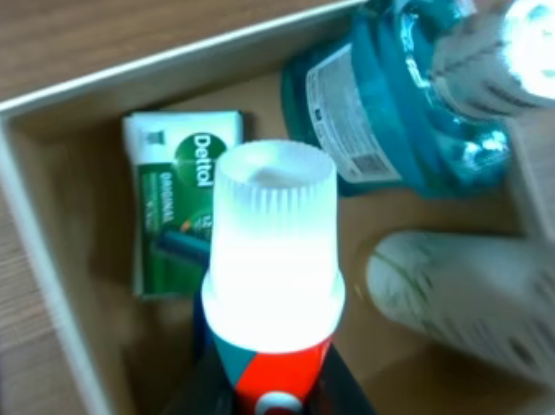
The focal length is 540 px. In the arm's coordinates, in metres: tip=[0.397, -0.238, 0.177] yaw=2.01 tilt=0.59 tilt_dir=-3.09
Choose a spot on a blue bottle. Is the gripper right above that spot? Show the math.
Blue bottle: at (404, 92)
Spot straight below the gripper: (271, 356)
Offset right in the picture ≈ 0.061 m
Offset up in the picture ≈ 0.067 m
Picture right, in the arm's axes = (cos(yaw), sin(yaw)) = (cos(2.01), sin(2.01)) = (-0.425, 0.905)
Picture up, in the arm's axes = (-sin(yaw), cos(yaw)) = (-0.905, -0.425)
Move = offset right × picture right + offset up × picture up = 0.061 × (-0.425, 0.905) + 0.067 × (-0.905, -0.425) = (-0.087, 0.027) m
Target = tip + move = (0.397, -0.238) + (-0.087, 0.027) = (0.310, -0.211) m
Distance to move = √((-0.087)² + 0.027²) = 0.091 m
Lined up (within 0.02 m)? 0.091 ≥ 0.02, so no
